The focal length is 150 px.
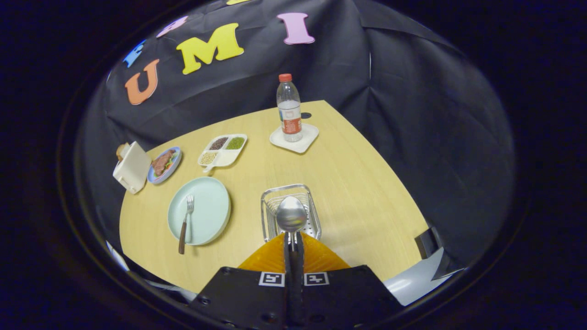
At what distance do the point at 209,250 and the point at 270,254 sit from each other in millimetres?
252

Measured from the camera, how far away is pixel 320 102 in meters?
0.695

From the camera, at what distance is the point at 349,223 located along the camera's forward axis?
262mm

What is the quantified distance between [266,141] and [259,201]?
25.2 cm

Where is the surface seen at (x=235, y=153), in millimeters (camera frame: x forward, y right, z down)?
(435, -197, -57)

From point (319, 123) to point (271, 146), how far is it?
22.1 centimetres

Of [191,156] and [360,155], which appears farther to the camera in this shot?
[191,156]

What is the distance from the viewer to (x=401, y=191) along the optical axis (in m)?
0.296

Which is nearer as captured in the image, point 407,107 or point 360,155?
point 360,155

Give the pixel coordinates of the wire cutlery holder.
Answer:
[311,227]

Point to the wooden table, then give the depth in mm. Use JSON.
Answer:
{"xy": [367, 192], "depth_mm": 310}

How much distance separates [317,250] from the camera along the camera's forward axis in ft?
0.321

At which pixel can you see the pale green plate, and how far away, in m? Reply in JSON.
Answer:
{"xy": [200, 210], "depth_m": 0.300}

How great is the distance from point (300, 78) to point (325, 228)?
830mm

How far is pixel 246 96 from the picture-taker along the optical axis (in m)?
0.683

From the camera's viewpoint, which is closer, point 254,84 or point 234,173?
point 234,173

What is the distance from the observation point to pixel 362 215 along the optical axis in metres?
0.271

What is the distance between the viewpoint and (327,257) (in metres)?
0.087

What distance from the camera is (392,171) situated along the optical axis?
347mm

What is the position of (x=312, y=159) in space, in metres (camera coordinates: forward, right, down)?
(0.406, 0.039, -0.030)
